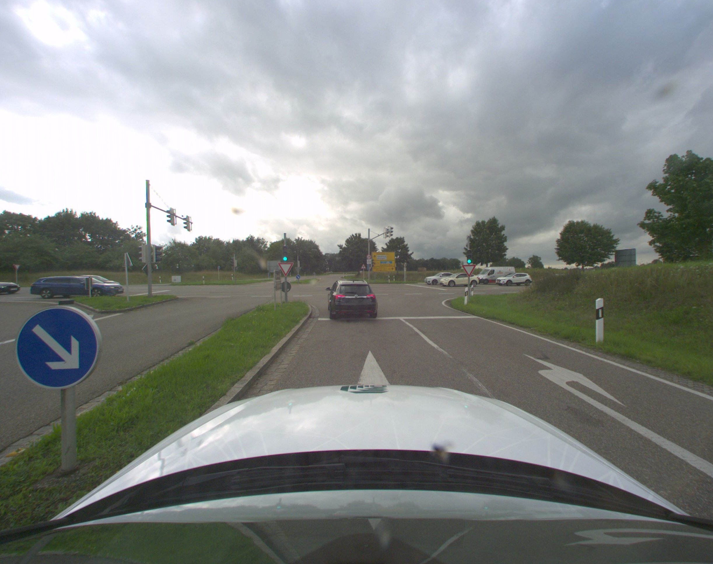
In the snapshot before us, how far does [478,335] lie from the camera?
749 centimetres

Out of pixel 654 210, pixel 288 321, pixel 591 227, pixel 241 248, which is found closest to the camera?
pixel 288 321

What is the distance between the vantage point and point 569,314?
10.3 meters

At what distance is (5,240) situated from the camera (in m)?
41.2

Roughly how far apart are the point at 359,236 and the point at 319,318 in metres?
61.7

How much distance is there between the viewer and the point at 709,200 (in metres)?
12.9

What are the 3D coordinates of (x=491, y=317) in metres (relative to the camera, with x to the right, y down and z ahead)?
(5.15, 1.32, 10.74)

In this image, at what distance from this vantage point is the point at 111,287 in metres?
20.5

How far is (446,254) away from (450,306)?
3.54m

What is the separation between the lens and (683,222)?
1337cm

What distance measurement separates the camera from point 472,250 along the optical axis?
50666 mm

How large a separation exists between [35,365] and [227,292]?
2019 centimetres

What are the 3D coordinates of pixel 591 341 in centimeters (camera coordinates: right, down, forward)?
(542, 134, 647)

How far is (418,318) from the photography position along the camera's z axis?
1088cm

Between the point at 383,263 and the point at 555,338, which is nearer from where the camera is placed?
the point at 555,338

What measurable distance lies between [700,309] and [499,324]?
461 cm

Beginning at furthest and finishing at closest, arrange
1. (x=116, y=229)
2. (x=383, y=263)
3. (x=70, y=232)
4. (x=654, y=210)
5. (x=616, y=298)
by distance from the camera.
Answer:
1. (x=116, y=229)
2. (x=70, y=232)
3. (x=383, y=263)
4. (x=654, y=210)
5. (x=616, y=298)

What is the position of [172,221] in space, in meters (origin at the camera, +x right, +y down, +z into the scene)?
(-14.35, -4.70, 22.20)

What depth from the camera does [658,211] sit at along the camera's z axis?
582 inches

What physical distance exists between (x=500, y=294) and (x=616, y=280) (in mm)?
11445

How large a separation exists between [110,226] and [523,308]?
7870 centimetres

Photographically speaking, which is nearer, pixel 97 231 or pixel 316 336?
pixel 316 336

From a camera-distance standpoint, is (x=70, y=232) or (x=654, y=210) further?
(x=70, y=232)
